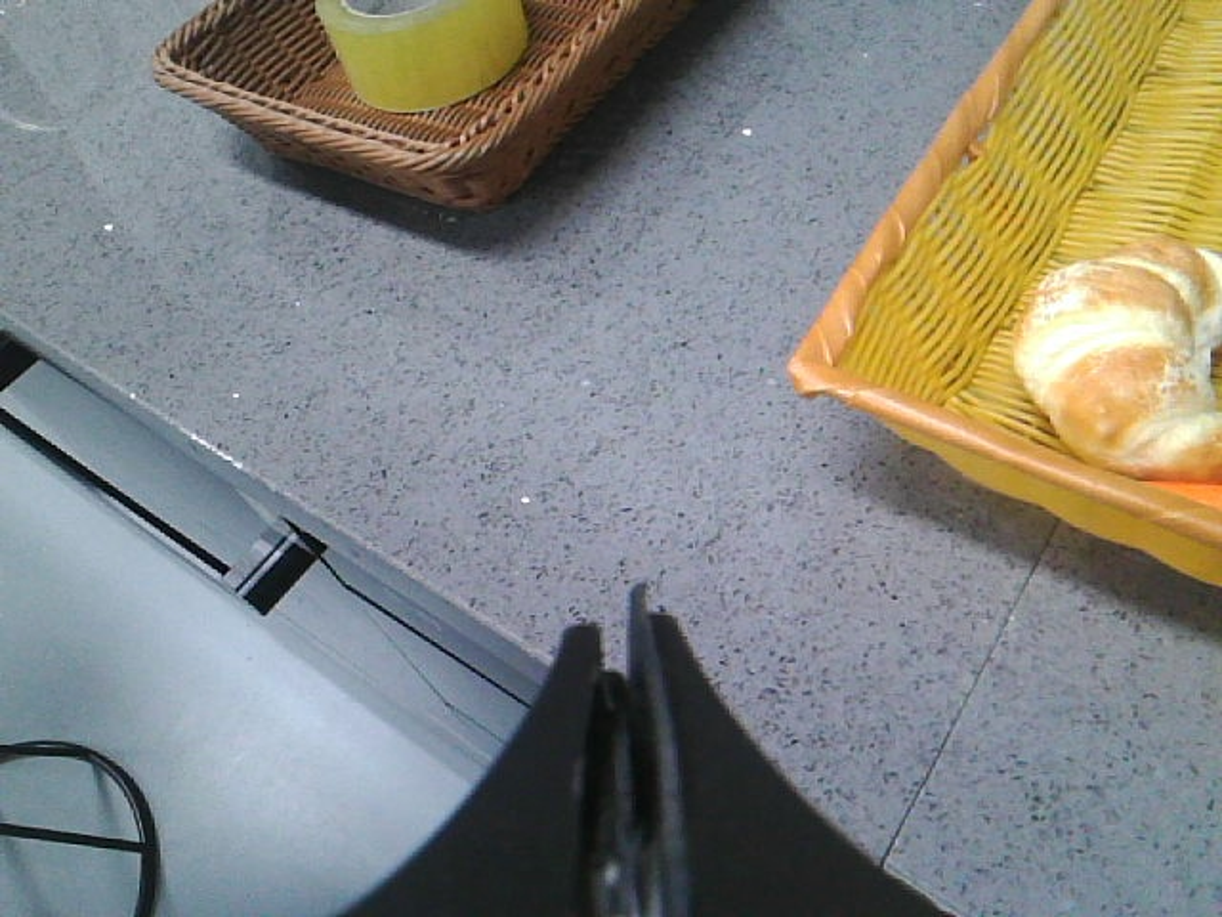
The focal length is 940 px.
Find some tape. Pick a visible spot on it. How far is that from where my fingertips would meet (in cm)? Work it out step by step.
Where the fingertips would meet: pixel (629, 694), depth ~ 11.7 cm
Tape: pixel (413, 56), depth ~ 50.9 cm
Forward = object depth - fingertip depth = 50.9 - 11.7 = 39.2 cm
Right of the fingertips ~ -10.6 cm
Down from the fingertips ~ -23.6 cm
Total distance = sqrt(forward**2 + right**2 + down**2) = sqrt(39.2**2 + (-10.6)**2 + (-23.6)**2) = 47.0 cm
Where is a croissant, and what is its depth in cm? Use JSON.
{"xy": [1117, 335], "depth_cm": 30.3}
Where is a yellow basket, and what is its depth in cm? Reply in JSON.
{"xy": [1079, 148], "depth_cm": 41.0}
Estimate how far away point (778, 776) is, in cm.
7.9
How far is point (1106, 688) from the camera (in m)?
0.297
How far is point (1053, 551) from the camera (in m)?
0.327
